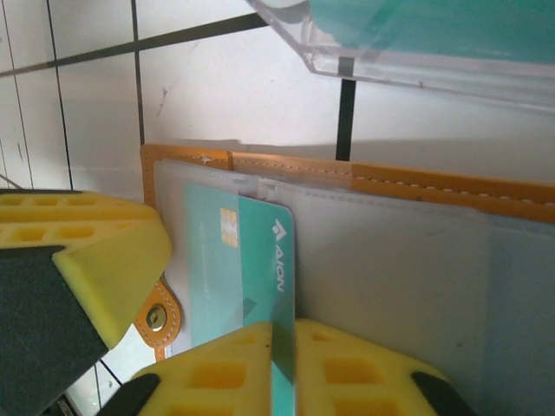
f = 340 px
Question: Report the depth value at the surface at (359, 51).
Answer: 6.9 centimetres

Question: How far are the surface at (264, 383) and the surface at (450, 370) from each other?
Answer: 3.5 centimetres

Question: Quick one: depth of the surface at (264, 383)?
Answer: 6.1 centimetres

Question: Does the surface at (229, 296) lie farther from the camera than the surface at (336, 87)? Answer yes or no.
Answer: yes

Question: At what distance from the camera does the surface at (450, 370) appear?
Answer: 6.5 centimetres

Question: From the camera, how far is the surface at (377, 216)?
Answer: 7.0 centimetres

